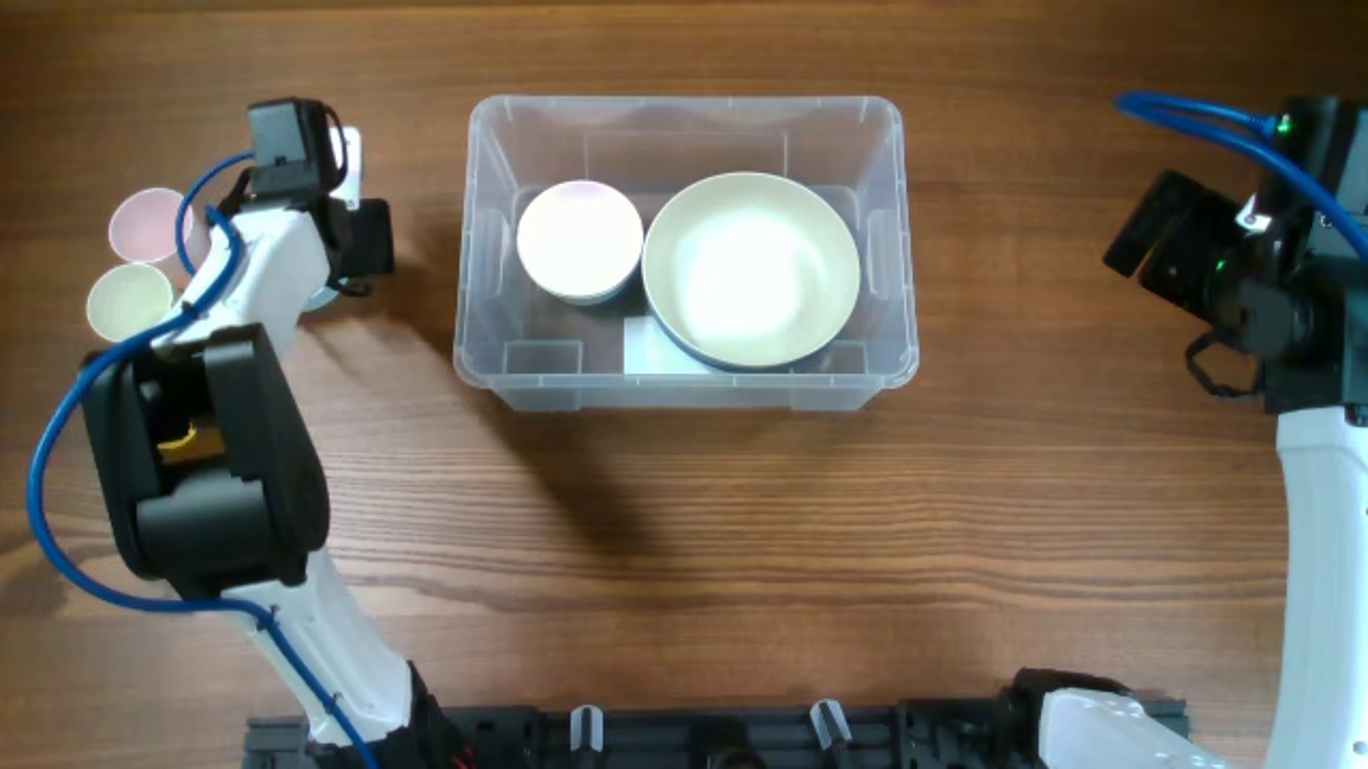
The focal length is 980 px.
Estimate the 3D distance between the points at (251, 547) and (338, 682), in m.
0.152
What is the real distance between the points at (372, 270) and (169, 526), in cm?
40.5
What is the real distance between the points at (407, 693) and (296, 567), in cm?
21.1
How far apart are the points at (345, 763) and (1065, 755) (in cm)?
48.9
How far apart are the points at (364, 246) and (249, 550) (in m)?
0.410
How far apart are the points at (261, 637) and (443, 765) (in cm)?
21.8
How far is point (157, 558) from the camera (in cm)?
50.0
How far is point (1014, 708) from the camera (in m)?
0.707
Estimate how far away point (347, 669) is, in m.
0.612
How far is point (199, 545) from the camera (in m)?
0.500
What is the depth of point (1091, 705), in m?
0.646
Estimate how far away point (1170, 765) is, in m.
0.514
